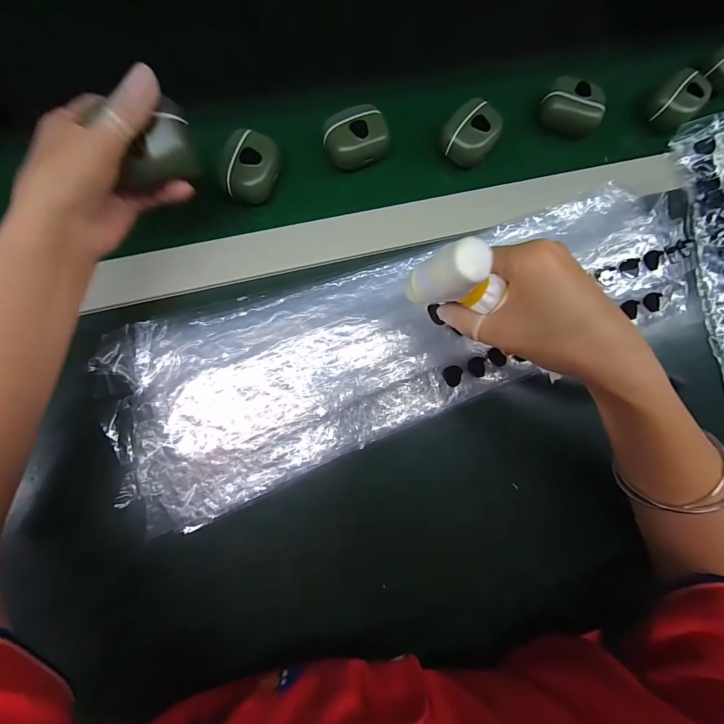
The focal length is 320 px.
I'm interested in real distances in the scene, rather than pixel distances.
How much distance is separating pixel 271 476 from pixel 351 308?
0.501 feet

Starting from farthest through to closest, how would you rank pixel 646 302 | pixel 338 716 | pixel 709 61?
pixel 709 61 → pixel 646 302 → pixel 338 716

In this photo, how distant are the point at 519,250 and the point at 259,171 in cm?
22.4

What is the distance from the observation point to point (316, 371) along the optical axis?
263mm

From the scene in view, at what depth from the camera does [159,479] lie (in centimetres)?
24.7

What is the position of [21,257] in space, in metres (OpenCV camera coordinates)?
(-0.182, -0.056, 0.170)

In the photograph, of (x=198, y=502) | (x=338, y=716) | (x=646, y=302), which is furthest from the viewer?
(x=646, y=302)

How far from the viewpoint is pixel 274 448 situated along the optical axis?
0.26m

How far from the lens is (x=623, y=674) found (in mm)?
181

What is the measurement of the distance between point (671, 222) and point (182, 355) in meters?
0.45

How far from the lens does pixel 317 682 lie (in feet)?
0.65

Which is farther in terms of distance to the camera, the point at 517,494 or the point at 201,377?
the point at 517,494

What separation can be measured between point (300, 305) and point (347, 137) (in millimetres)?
154

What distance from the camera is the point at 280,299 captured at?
27.1cm

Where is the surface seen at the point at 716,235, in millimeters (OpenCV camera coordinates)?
(338, -120, 303)

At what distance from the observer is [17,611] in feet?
0.78

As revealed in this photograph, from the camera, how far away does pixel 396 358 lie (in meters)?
0.27

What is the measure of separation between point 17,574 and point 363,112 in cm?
46.3

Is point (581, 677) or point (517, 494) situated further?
point (517, 494)

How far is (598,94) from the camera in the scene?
30.7 centimetres

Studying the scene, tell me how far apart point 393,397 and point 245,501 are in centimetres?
14.3

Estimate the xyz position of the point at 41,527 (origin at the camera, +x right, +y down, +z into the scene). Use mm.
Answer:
(-258, 134, 256)

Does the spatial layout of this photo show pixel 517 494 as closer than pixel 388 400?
No
